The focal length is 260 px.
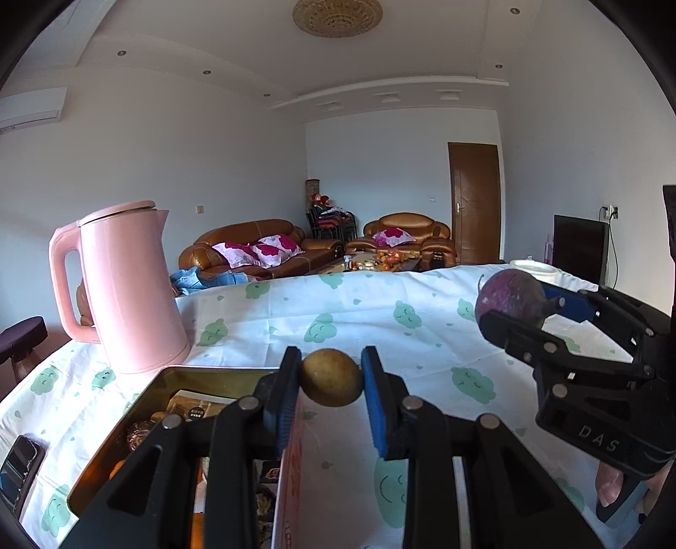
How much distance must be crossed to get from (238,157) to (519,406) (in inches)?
144.41

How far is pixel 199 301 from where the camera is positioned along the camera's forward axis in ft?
1.372

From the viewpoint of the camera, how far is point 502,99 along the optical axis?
2495mm

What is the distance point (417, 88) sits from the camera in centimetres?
279.8

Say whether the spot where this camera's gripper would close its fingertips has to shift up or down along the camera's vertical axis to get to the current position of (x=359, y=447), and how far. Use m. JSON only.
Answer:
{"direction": "down", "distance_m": 0.096}

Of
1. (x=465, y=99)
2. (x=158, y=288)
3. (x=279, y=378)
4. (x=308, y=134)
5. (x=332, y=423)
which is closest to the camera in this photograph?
(x=279, y=378)

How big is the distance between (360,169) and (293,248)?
213.1 centimetres

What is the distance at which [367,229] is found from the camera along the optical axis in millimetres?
3992

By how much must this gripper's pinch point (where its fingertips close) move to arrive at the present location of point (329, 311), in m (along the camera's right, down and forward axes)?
(-0.001, 0.003, 0.290)

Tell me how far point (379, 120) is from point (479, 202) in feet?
7.303

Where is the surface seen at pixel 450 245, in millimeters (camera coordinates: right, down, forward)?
(1653, -603, 3262)

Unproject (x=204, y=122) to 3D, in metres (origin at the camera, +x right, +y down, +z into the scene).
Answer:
(-1.524, -2.017, 2.374)

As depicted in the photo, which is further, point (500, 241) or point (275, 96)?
point (500, 241)

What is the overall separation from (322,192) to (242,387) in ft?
15.521

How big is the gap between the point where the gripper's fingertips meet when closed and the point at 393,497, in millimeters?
119

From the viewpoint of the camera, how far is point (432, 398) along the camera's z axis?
23.2cm

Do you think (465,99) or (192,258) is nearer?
(192,258)

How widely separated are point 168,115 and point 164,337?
2953 millimetres

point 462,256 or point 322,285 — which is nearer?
point 322,285

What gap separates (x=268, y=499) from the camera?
104 mm

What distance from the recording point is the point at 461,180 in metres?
3.621

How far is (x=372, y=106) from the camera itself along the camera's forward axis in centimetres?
359.5

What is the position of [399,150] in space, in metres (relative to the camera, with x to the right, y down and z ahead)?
(1.171, -2.350, 3.848)

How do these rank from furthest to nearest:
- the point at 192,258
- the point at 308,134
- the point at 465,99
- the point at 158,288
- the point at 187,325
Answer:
the point at 308,134
the point at 465,99
the point at 192,258
the point at 187,325
the point at 158,288

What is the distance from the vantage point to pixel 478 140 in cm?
327.4

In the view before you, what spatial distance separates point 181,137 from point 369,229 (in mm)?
3003

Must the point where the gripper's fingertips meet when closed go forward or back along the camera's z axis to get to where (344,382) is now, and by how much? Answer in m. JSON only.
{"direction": "back", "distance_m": 0.030}
